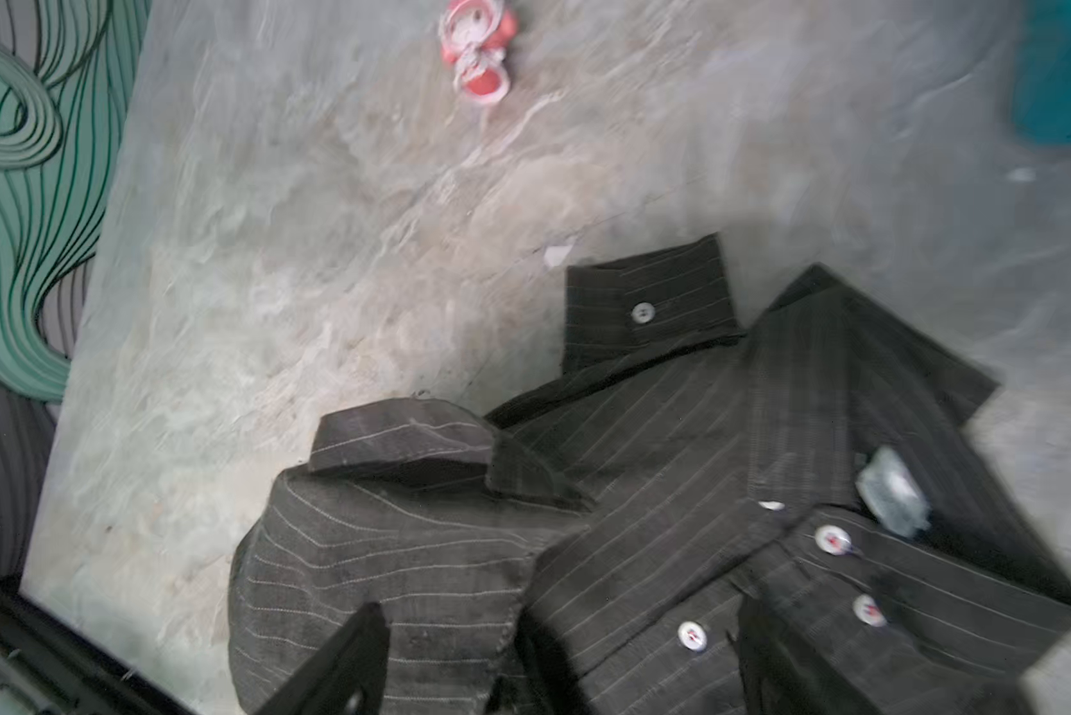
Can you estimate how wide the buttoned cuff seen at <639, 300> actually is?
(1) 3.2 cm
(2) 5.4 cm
(2) 5.4 cm

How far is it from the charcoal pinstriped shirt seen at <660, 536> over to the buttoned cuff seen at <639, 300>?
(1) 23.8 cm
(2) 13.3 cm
(2) 13.3 cm

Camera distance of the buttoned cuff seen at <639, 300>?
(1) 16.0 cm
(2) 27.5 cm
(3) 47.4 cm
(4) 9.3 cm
(2) 27.5 cm

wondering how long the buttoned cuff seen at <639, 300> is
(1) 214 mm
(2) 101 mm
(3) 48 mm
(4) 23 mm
(2) 101 mm

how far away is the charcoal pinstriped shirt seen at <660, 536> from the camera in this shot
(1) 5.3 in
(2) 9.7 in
(2) 9.7 in

